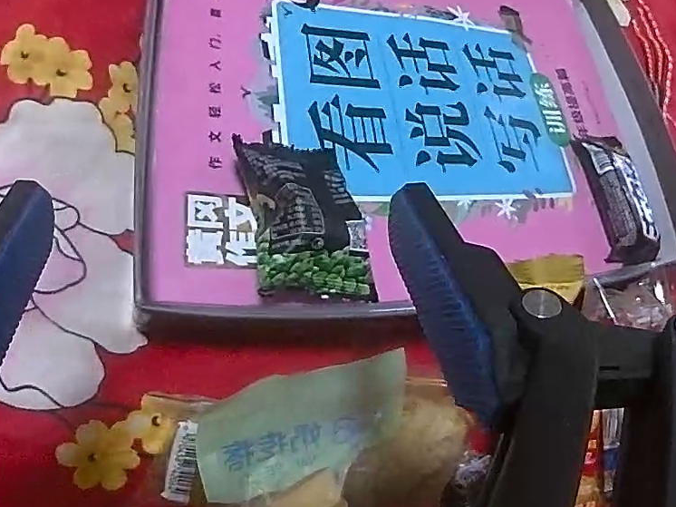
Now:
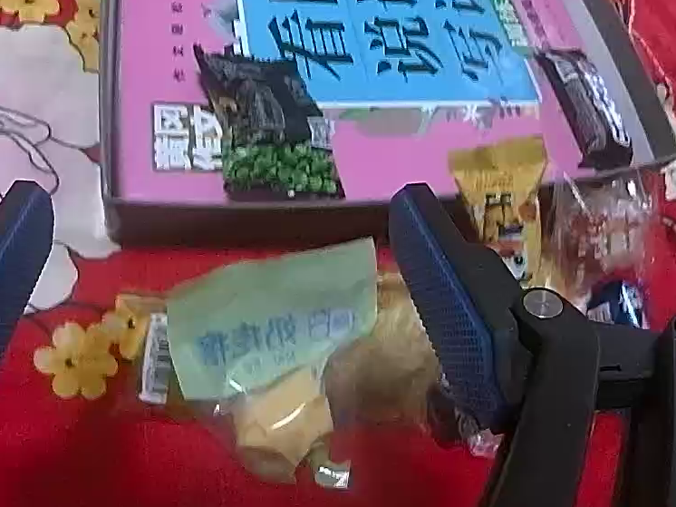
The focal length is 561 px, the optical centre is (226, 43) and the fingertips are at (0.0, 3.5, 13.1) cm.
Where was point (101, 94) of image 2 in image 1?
[134, 180]
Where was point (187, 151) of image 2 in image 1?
[220, 246]
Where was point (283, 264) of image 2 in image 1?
[312, 370]
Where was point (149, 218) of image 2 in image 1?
[181, 320]
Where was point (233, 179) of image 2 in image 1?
[268, 284]
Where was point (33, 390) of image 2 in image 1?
[53, 480]
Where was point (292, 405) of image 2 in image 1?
out of view
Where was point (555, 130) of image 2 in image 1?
[587, 224]
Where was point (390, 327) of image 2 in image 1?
[412, 433]
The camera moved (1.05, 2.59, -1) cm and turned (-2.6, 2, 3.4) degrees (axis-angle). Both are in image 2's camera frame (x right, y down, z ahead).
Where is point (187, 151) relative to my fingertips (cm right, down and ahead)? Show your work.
In image 1: (220, 246)
Lens distortion: too large to triangulate
Depth by eye ≈ 22.2 cm
Right of the camera = (x - centre x) * depth / focal length = (187 - 226) * 22.2 / 561 = -1.5 cm
Down from the camera = (y - centre y) * depth / focal length = (151 - 43) * 22.2 / 561 = 4.3 cm
Offset = (right, down, depth) - fingertips = (-1.5, 4.3, 22.2) - (0.0, 3.5, 13.1) = (-1.5, 0.8, 9.1) cm
Would the fingertips close on that exact spot? no
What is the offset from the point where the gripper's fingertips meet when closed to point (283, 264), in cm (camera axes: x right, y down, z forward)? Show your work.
In image 1: (312, 370)
Lens distortion: too large to triangulate
Depth by eye ≈ 16.8 cm
Right of the camera ≈ 1.8 cm
Down from the camera ≈ 7.0 cm
Offset = (right, down, depth) - fingertips = (1.8, 7.0, 16.8) - (0.0, 3.5, 13.1) = (1.8, 3.5, 3.7) cm
Would the fingertips close on that exact spot? no
